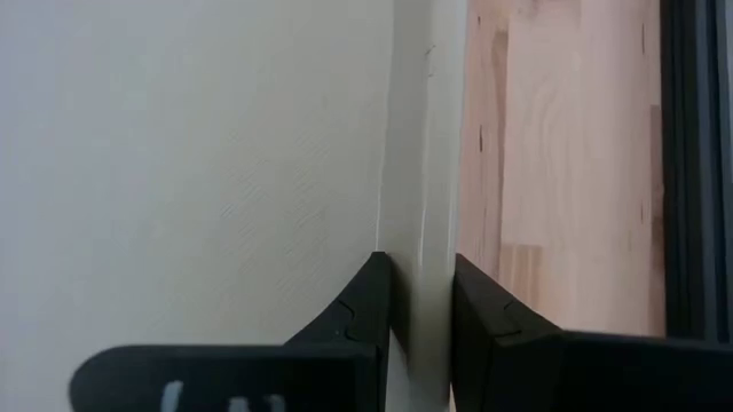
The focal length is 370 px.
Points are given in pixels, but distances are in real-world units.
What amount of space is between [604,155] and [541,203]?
0.047 m

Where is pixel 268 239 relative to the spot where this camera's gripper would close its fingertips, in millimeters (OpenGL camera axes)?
(-48, 7, -32)

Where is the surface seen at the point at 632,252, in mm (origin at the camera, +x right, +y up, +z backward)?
(138, -23, -193)

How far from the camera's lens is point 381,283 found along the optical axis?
8.4 centimetres

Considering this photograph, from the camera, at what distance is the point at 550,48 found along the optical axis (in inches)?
7.54

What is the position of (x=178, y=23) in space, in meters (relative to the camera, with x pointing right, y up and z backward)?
(-0.074, 0.072, -0.144)

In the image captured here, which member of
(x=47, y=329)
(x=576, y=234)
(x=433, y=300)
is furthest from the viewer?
(x=576, y=234)

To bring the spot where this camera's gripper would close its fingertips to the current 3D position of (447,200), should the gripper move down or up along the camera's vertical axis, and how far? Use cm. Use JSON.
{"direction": "up", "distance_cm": 2.0}

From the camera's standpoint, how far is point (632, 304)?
0.191 meters

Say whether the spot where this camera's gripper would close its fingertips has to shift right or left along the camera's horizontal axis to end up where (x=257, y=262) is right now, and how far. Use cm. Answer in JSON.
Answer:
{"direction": "left", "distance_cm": 5.2}

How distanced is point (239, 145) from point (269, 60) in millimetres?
36

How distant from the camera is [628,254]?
0.631ft

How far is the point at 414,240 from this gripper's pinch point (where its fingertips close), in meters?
0.029

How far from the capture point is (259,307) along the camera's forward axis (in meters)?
0.140

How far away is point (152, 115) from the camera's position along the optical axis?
139mm

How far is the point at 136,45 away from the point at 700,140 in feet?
0.862

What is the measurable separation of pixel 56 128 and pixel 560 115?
219 millimetres

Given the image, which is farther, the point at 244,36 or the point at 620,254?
the point at 620,254

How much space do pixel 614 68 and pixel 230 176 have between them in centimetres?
20.4

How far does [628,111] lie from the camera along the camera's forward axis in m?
0.199

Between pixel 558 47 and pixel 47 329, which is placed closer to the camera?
pixel 47 329

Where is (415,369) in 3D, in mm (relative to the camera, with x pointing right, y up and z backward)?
(10, -34, -79)

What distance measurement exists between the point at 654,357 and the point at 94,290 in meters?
0.157

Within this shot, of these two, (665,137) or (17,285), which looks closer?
(17,285)

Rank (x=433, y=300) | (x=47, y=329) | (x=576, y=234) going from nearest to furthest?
1. (x=433, y=300)
2. (x=47, y=329)
3. (x=576, y=234)

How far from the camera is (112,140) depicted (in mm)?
136

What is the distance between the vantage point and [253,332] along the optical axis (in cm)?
14.0
